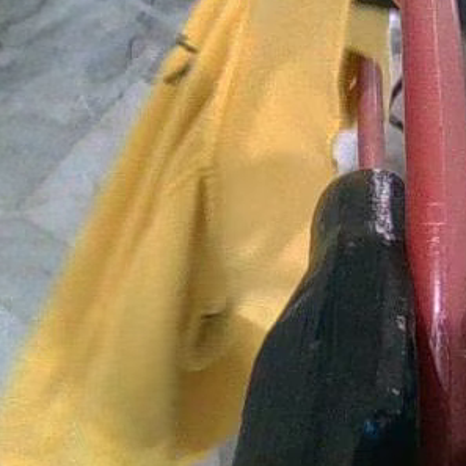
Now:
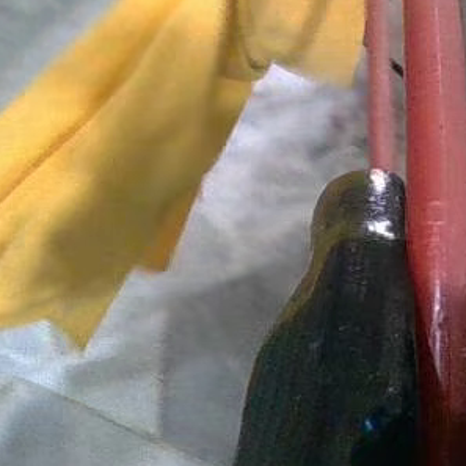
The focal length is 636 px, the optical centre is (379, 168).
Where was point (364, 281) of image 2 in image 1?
on the gripper
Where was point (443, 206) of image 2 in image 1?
moved
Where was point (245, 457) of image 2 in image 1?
on the gripper
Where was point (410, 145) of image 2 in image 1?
on the gripper
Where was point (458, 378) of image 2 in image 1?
on the gripper
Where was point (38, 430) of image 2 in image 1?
out of view
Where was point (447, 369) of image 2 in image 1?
on the gripper
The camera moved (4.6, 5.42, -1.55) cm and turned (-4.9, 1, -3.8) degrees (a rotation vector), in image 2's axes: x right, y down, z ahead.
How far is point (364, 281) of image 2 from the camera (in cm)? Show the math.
Same point in image 1: it moves with the camera, so can't triangulate
Depth ≈ 6.5 cm
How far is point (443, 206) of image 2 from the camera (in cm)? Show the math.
Same point in image 1: it moved, so can't triangulate
Depth ≈ 7.5 cm
